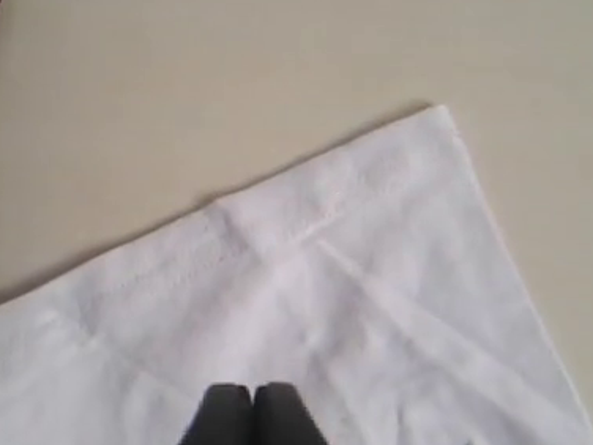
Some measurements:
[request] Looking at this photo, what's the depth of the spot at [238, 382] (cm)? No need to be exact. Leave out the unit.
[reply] 24
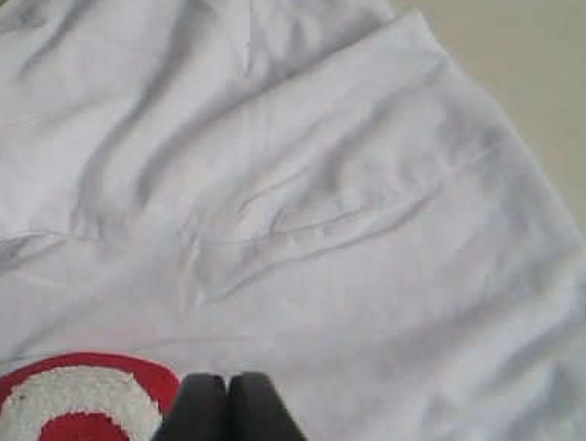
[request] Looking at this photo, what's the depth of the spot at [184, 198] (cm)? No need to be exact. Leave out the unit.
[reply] 30
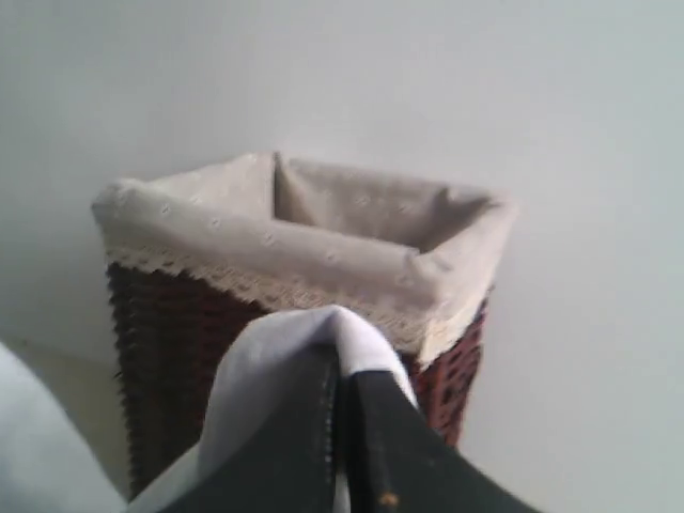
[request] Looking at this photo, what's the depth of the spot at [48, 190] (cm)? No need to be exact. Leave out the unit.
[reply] 74
